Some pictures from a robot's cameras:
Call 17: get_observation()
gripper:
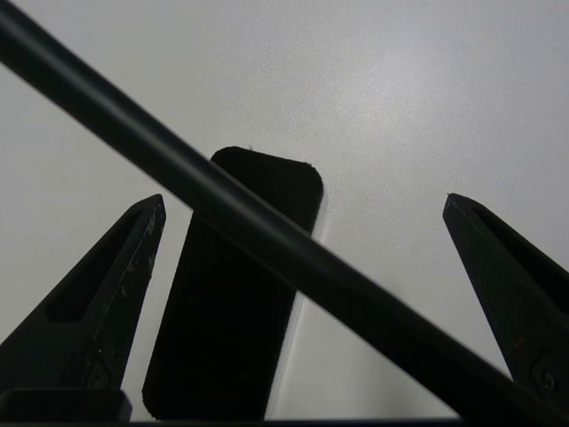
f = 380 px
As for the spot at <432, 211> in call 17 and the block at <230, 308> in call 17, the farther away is the spot at <432, 211> in call 17.
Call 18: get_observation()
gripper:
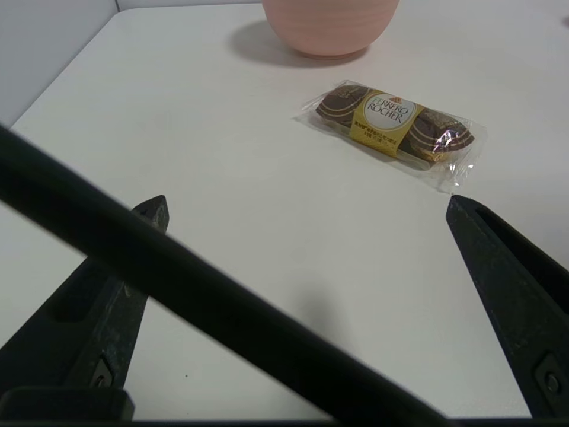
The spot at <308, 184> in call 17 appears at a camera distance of 0.174 m.
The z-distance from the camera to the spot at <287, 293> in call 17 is 0.167 m.
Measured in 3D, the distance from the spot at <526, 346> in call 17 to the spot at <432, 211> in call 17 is 0.117 m.
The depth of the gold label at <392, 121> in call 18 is 0.268 m.
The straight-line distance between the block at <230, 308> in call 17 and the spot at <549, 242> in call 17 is 0.158 m.
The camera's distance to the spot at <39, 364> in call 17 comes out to 0.064 m.
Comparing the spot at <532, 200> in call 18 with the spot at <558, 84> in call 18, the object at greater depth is the spot at <558, 84> in call 18.
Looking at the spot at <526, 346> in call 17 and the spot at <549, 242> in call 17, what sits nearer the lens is the spot at <526, 346> in call 17.
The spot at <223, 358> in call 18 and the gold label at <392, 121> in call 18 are 0.191 m apart.
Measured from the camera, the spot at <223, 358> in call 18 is 0.177 m away.
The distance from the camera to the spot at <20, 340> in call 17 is 0.068 m.
